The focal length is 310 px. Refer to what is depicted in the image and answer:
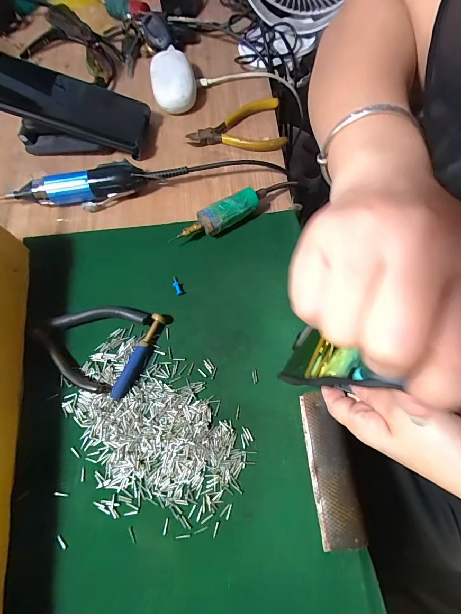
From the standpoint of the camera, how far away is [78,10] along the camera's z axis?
52.9cm

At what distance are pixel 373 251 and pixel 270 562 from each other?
0.257 metres

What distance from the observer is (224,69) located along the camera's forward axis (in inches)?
17.13

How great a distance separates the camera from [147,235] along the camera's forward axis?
353 mm

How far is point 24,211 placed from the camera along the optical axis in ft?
1.262

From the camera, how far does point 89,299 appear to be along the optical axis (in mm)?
334

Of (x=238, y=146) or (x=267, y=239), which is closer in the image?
(x=267, y=239)

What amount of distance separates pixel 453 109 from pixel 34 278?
38.9 centimetres

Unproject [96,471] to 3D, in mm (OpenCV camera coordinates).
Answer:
(-116, 144, 265)

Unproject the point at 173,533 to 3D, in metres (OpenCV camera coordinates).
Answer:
(-0.046, 0.186, 0.247)

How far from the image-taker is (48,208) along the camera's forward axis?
0.381 metres

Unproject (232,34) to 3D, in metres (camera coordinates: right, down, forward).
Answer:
(0.003, -0.396, 0.462)

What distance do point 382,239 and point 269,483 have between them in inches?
9.06

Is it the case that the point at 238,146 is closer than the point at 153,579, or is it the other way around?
the point at 153,579

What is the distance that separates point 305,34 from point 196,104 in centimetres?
18.6

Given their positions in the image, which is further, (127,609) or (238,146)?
(238,146)

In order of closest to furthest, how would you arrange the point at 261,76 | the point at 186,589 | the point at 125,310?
the point at 186,589, the point at 125,310, the point at 261,76

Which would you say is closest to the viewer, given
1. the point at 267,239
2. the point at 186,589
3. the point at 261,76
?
the point at 186,589

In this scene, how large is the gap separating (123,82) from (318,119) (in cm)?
36.6

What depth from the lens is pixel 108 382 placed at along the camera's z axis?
0.293 metres

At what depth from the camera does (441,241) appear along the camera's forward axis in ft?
0.316

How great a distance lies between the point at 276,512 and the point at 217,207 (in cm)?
28.8

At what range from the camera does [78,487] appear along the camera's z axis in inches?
10.36
